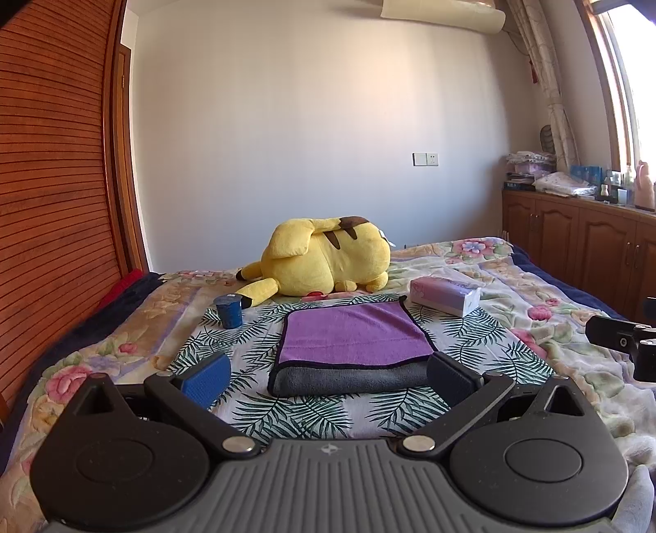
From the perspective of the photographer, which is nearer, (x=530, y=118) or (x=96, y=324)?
(x=96, y=324)

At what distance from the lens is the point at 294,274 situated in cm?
85.2

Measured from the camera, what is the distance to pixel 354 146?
69.01 inches

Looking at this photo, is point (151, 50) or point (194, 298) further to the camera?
point (151, 50)

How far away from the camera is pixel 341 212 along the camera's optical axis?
1882mm

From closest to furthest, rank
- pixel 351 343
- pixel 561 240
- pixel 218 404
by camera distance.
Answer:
pixel 218 404 → pixel 351 343 → pixel 561 240

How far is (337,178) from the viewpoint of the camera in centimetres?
181.2

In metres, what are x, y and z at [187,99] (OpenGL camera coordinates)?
(-0.945, 1.206, -1.565)

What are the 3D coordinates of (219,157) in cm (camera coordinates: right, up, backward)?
(-70.4, 79.8, -171.7)

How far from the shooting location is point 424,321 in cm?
64.5

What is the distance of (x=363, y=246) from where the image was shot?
882 millimetres

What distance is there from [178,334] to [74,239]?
1.458 ft

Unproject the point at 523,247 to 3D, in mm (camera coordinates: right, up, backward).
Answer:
(1250, 241, -1703)

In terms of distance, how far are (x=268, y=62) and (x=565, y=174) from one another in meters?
1.980

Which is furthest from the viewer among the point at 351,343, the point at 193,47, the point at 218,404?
the point at 193,47

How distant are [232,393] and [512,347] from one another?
50.4 centimetres

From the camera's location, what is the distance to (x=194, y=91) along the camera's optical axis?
1.552 meters

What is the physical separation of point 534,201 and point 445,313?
4.599 ft

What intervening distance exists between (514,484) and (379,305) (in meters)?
0.690

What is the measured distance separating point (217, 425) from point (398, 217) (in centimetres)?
194.9

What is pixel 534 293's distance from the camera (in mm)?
762

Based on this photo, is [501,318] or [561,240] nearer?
[501,318]

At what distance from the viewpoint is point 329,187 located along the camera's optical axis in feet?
5.997
